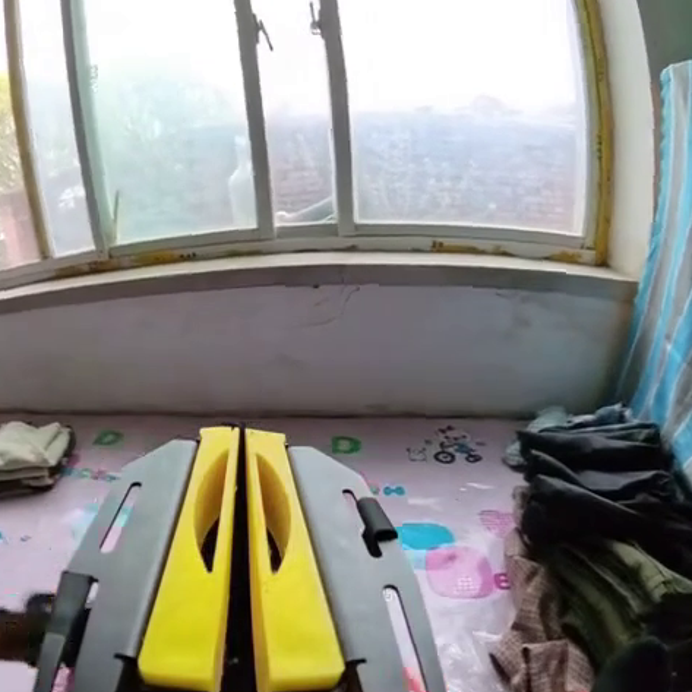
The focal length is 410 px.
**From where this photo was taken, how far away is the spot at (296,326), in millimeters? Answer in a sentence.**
The range from the camera to the spot at (296,326) is 1216 mm.

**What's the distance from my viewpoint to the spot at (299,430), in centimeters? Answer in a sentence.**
The spot at (299,430) appears at a camera distance of 122.2 cm.

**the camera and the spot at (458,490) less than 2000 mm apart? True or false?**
true

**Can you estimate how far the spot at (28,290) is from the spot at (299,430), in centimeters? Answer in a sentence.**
The estimated distance from the spot at (28,290) to the spot at (299,430) is 109.7 cm.

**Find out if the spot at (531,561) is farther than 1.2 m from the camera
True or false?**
false

